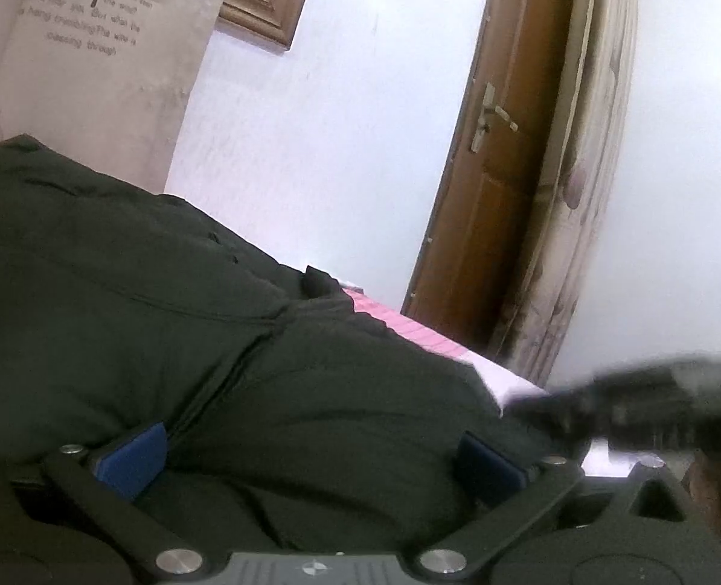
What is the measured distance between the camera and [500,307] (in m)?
1.170

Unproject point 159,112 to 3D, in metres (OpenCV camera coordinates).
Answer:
(-0.221, -0.209, 0.443)

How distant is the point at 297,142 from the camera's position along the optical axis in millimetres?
617

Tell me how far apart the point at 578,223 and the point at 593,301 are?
0.766ft

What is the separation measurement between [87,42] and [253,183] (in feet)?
0.986

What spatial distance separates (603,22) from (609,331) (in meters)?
0.884

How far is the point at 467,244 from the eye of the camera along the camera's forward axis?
3.286 feet

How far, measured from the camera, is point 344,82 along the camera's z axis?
63.4 cm

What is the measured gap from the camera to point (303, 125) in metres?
0.612

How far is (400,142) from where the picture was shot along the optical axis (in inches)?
29.83

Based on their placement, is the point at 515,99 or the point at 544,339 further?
the point at 544,339

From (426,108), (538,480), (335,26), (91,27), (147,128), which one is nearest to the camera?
(538,480)

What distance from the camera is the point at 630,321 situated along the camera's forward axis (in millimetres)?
1092

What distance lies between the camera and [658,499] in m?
0.074

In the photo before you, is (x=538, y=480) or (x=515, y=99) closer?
(x=538, y=480)

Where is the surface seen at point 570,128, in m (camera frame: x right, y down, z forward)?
(0.563, -0.437, 1.041)

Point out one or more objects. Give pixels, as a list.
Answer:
- dark jacket (174, 344)

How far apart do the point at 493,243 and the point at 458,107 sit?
374 millimetres
